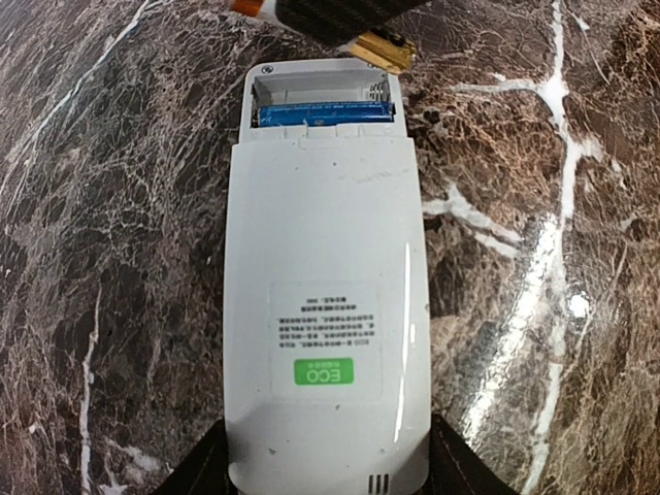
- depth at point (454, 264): 0.104 metres
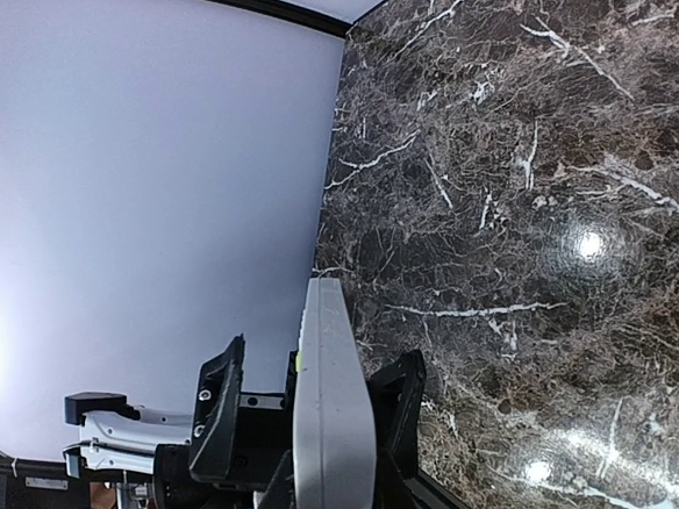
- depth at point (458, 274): 0.432 metres
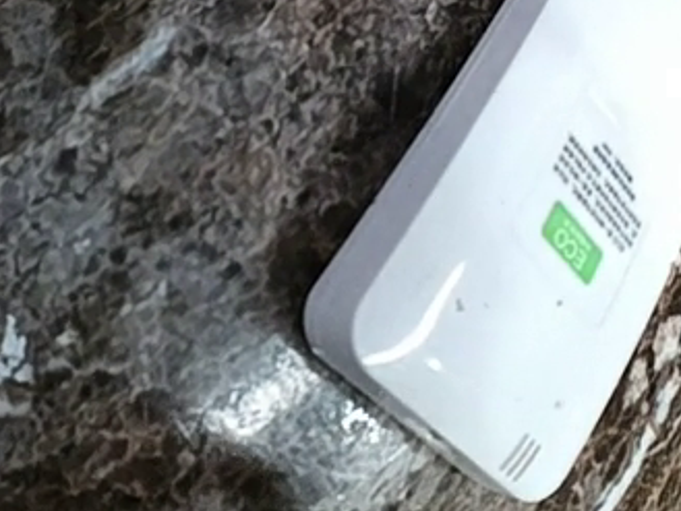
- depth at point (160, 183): 0.097 metres
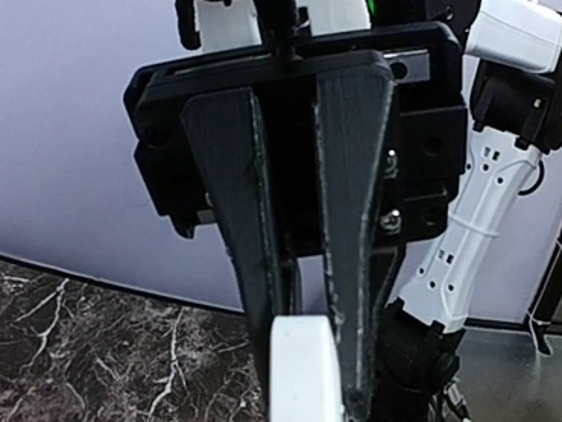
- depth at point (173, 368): 0.581 metres
